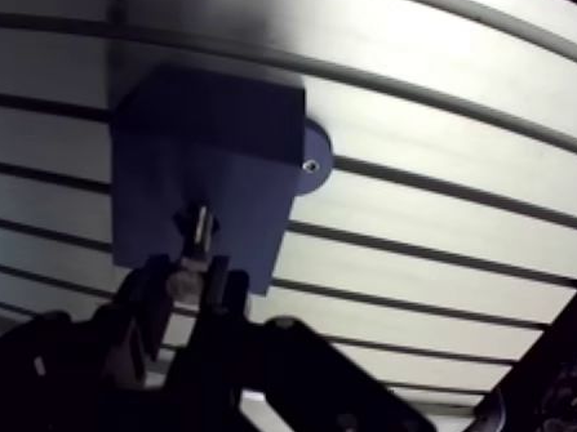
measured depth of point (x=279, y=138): 20 cm
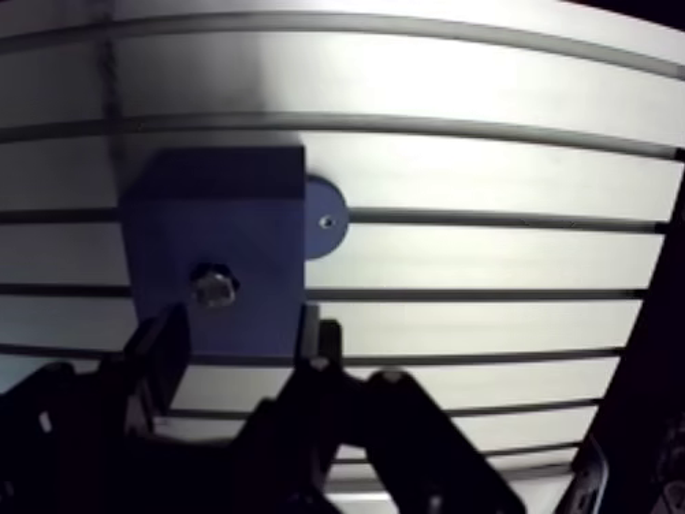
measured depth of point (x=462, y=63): 24 cm
